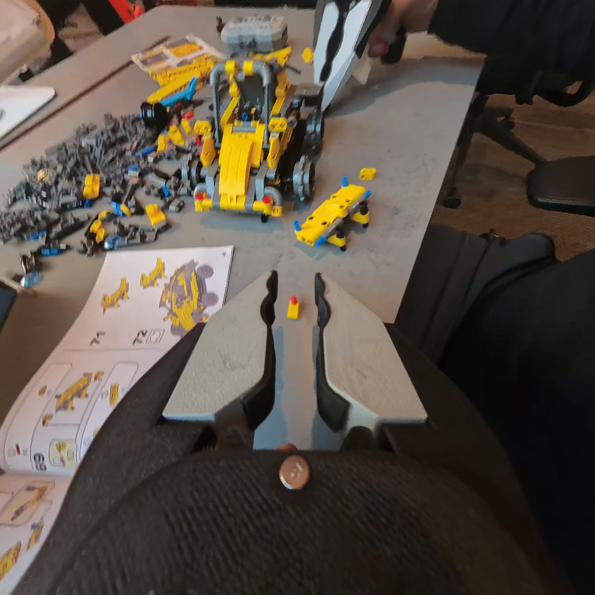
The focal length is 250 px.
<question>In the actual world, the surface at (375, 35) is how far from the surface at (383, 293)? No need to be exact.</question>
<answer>about 33 cm</answer>
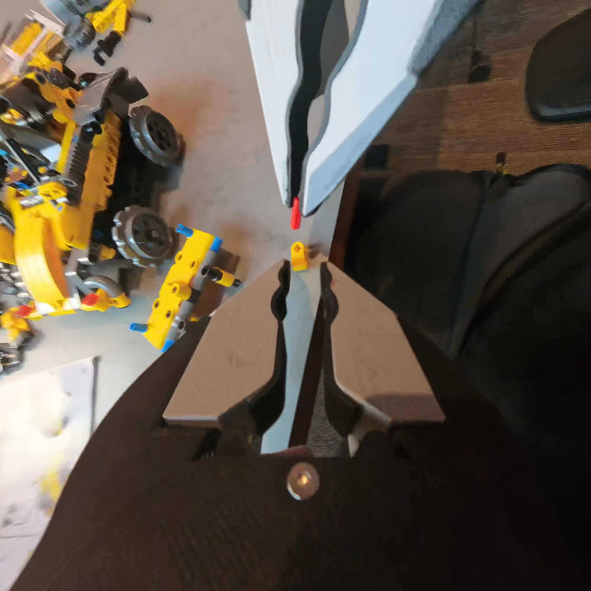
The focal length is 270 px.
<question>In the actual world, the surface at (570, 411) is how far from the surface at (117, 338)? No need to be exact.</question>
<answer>about 25 cm</answer>
